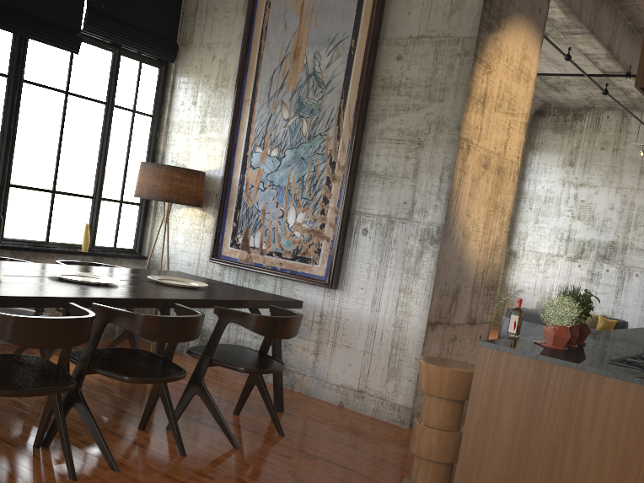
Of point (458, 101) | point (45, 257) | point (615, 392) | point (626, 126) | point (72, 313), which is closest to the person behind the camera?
point (615, 392)

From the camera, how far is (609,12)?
1041cm

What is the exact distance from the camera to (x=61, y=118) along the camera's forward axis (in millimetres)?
7712

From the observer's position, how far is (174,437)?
504 cm

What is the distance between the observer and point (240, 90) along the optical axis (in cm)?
806

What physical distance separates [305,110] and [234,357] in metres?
2.96

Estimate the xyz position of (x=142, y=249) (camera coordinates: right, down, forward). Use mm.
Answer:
(-2151, 100, 8835)

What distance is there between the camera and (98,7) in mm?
7800

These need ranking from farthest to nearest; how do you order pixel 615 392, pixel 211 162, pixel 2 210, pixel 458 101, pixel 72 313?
pixel 211 162 > pixel 2 210 > pixel 458 101 > pixel 72 313 > pixel 615 392

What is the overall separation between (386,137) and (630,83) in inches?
268

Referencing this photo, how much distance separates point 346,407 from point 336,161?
7.79ft

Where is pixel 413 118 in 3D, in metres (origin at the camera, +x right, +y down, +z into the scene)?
(0.83, -1.12, 6.95)

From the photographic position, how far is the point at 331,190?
288 inches

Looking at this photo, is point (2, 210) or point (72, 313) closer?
point (72, 313)

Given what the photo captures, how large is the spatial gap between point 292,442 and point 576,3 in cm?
660

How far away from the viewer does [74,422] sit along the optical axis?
17.3 ft

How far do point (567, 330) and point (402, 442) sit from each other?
2.77 meters

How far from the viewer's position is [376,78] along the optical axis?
23.6 ft

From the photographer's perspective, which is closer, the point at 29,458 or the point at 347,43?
the point at 29,458

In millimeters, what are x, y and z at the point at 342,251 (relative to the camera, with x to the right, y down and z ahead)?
(197, 99, 7224)

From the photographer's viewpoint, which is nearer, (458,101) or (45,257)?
(458,101)

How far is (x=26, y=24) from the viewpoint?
23.3 ft

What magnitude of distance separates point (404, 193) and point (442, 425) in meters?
2.86
